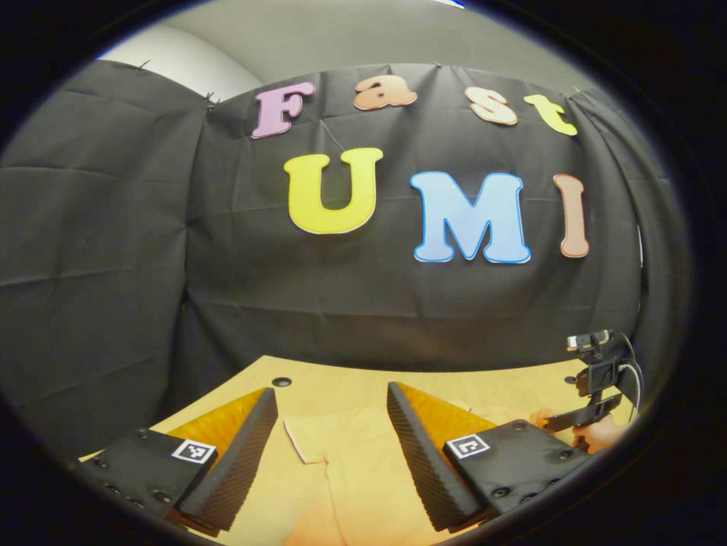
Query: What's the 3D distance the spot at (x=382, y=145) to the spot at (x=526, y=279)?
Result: Around 718 millimetres.
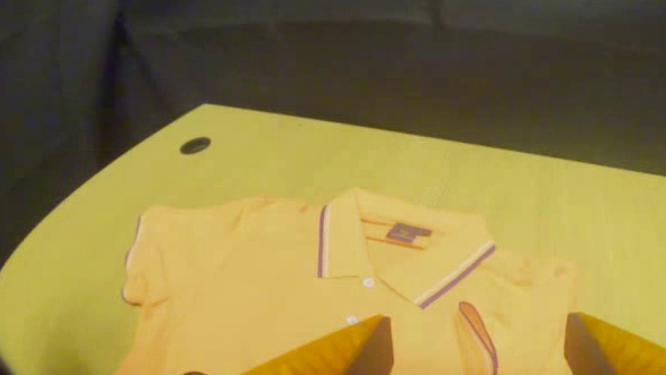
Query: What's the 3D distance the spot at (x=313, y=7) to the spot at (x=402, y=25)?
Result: Around 161 millimetres.
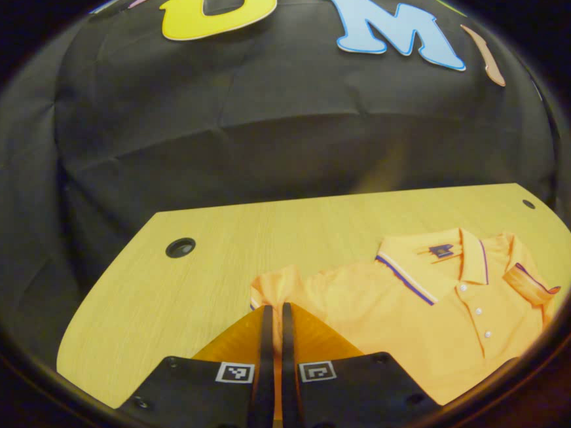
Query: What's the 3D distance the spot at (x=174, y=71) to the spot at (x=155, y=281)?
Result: Around 513 millimetres.
